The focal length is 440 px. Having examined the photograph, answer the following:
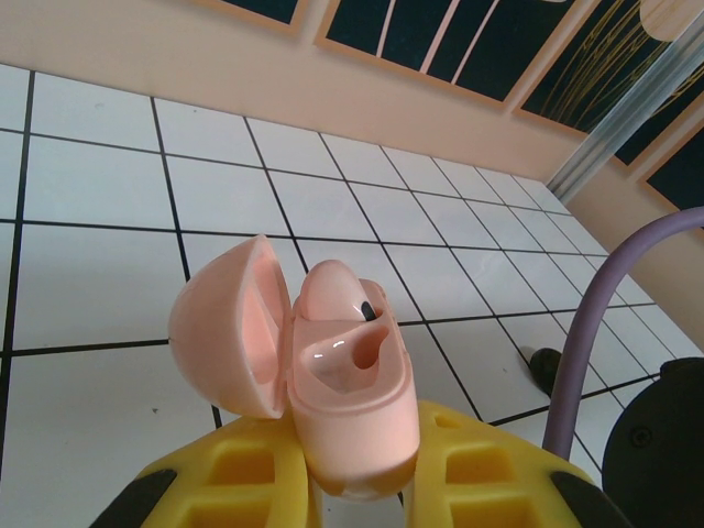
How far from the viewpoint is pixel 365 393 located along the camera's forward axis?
0.065m

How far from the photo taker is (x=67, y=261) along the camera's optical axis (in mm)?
277

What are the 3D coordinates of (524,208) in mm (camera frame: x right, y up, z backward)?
(281, 94, -699)

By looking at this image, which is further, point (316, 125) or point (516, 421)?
point (316, 125)

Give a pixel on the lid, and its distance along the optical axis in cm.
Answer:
[226, 323], 6.4 cm

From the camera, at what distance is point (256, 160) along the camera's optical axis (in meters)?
0.453

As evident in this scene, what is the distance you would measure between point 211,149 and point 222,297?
40.1cm

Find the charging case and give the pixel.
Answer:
(352, 385)

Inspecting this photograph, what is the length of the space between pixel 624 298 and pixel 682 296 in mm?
153

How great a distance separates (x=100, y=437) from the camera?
218mm

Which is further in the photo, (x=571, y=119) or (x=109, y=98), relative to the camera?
(x=571, y=119)

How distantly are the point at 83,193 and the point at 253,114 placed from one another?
0.240m

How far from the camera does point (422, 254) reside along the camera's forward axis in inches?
18.51

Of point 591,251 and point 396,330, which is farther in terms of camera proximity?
point 591,251

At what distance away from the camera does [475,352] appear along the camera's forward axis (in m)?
0.395

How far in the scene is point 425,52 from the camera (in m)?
0.533

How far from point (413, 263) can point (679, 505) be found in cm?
35.5

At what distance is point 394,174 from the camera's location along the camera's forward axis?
573 millimetres

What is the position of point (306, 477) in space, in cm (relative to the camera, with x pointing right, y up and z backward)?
(-0.6, -3.0, -6.1)
